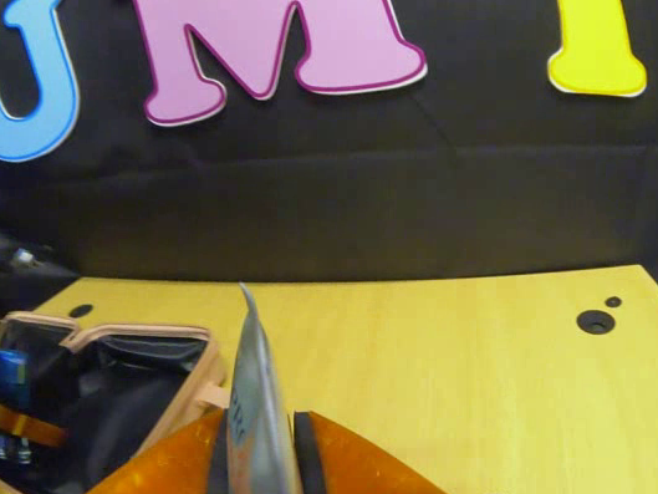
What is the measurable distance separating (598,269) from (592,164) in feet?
0.68

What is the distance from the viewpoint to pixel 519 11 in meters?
0.35

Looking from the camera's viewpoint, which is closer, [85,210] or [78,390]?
[78,390]

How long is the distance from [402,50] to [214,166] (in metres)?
0.30

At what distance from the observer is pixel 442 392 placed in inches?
15.69

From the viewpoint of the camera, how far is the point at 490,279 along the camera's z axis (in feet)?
1.92

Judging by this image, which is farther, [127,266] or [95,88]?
[127,266]

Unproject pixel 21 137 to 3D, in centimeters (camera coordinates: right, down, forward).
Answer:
(-49.9, -20.9, 49.4)

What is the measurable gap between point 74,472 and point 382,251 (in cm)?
51.6

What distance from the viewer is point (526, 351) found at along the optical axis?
42.8 centimetres

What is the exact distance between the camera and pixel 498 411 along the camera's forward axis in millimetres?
355

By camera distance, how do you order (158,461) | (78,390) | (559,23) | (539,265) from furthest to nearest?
1. (539,265)
2. (78,390)
3. (559,23)
4. (158,461)

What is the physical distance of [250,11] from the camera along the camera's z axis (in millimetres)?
375

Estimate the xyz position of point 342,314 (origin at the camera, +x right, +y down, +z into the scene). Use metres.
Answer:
(0.022, 0.109, 0.569)

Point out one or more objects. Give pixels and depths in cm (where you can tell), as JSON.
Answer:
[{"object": "suitcase", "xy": [138, 355], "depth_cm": 46.4}, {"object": "flat silver tube", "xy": [256, 428]}]

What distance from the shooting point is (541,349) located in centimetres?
42.5

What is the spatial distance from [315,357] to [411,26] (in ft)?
1.51

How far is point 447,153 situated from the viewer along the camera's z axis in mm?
470
